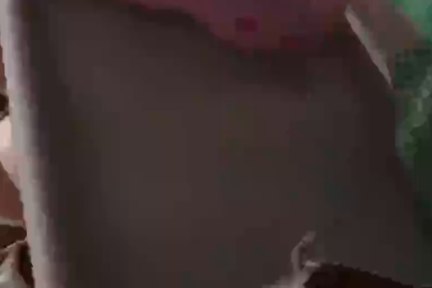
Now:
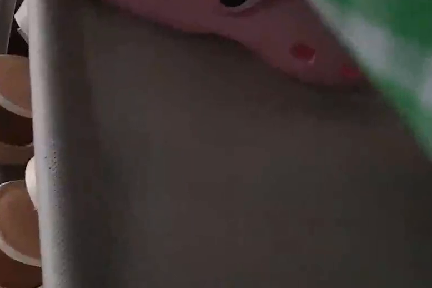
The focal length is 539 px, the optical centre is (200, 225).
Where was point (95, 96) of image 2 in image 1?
[59, 57]
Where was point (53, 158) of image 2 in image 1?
[24, 108]
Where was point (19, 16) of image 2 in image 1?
out of view
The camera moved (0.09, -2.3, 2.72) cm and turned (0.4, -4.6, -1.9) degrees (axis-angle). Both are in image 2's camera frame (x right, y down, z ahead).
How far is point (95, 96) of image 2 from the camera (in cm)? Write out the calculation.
In image 1: (59, 57)
Lens distortion: small
With the camera's turn undone = (59, 57) rotated by (-0.4, 4.6, 1.9) degrees = (110, 60)
Parallax in y = 60 − 96 = -36 px
Pixels from centre = 60 − 225 = -165 px
Depth = (focal length × move down − pixels from centre × move ahead) ÷ parallax = (539 × (-2.3) − (-165) × 2.72) ÷ (-36) = (-1239.7 − (-448.8)) ÷ (-36) = -790.9 ÷ (-36) = 22.0 cm
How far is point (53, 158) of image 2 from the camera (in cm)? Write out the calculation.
In image 1: (24, 108)
Lens distortion: small
With the camera's turn undone = (24, 108) rotated by (-0.4, 4.6, 1.9) degrees = (75, 110)
Parallax in y = 110 − 158 = -48 px
Pixels from centre = 110 − 225 = -115 px
Depth = (focal length × move down − pixels from centre × move ahead) ÷ parallax = (539 × (-2.3) − (-115) × 2.72) ÷ (-48) = (-1239.7 − (-312.8)) ÷ (-48) = -926.9 ÷ (-48) = 19.3 cm
